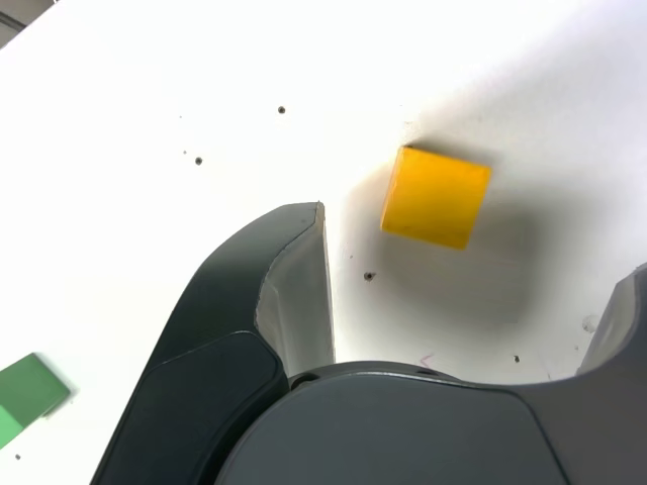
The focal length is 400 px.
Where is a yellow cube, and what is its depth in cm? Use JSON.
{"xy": [436, 197], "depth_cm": 18.5}
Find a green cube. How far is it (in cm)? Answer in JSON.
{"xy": [25, 397], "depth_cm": 26.6}
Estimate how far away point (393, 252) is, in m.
0.23
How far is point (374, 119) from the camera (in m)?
0.21
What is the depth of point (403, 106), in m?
0.21
